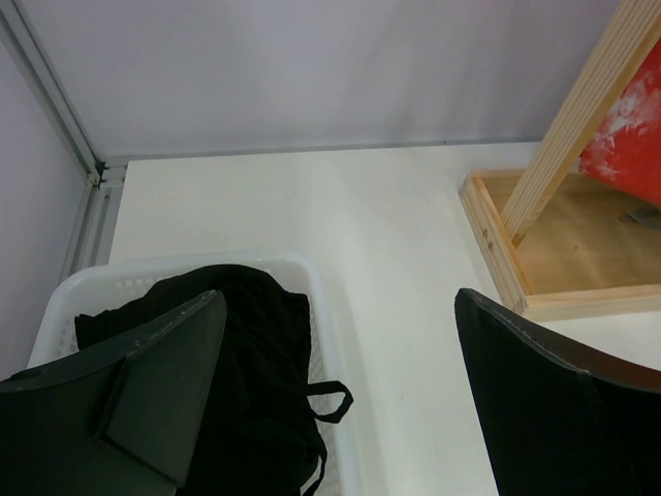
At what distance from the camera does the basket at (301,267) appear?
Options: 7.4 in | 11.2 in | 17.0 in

17.0 in

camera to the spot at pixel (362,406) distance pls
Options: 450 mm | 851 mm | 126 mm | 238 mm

450 mm

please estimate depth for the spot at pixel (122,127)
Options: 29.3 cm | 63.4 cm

63.4 cm

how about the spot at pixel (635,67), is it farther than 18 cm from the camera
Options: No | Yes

Yes

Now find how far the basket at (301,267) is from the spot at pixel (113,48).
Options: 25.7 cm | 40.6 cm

40.6 cm

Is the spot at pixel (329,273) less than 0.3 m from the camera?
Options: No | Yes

No

